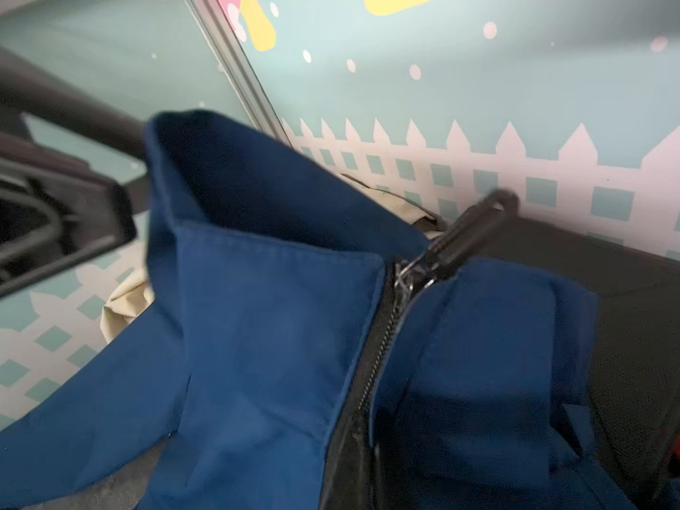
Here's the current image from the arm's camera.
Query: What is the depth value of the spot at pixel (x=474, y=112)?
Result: 12.1 in
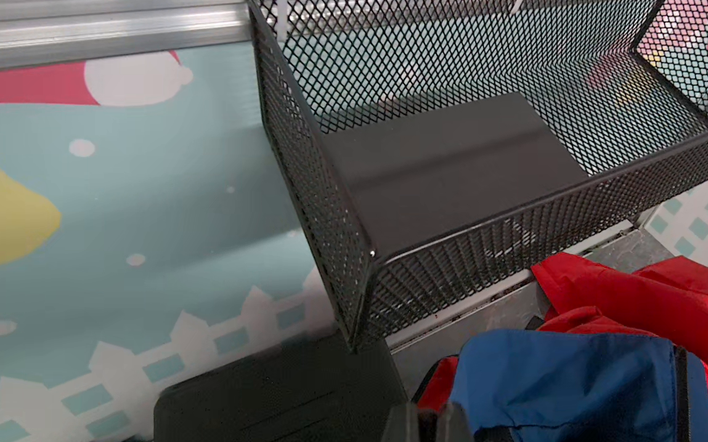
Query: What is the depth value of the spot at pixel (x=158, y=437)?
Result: 17.0 in
